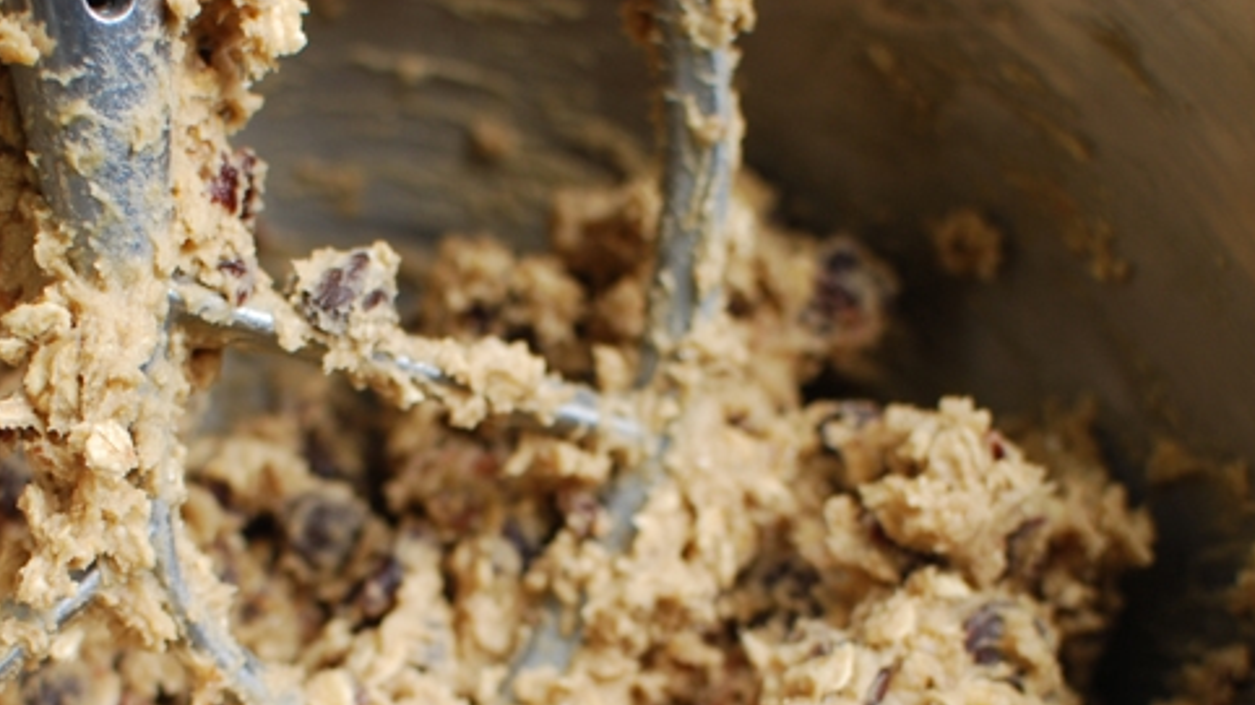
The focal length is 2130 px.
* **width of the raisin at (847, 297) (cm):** 0.9
